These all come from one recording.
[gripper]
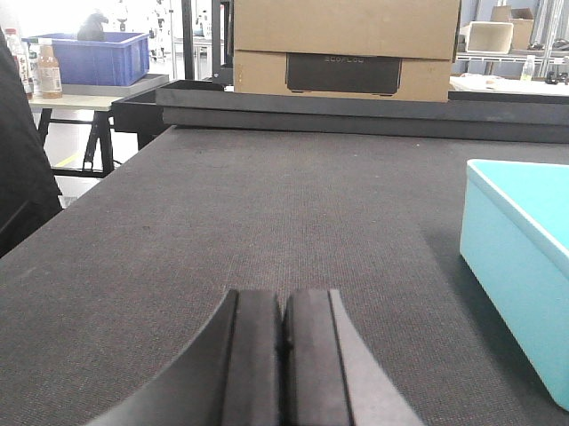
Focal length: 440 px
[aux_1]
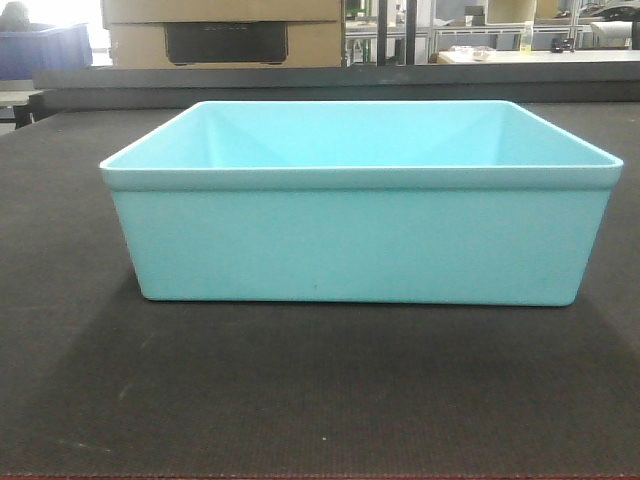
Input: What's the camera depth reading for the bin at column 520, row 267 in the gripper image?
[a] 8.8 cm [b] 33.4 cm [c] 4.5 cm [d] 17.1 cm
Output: b
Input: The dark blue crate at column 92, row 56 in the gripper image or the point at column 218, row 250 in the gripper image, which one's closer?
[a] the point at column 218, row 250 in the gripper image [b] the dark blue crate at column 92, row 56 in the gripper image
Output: a
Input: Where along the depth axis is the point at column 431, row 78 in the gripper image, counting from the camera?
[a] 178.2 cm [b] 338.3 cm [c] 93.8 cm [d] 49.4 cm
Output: c
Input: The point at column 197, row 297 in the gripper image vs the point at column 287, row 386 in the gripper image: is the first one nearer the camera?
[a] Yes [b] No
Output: b
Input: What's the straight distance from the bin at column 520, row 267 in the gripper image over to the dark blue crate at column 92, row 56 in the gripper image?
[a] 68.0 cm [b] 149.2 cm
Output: b
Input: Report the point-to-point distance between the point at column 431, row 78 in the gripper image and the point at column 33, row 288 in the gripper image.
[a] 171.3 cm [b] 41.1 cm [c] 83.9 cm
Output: c
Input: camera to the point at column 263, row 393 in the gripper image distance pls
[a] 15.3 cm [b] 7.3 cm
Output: b
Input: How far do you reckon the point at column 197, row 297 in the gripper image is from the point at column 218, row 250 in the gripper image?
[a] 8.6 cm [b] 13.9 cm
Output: a
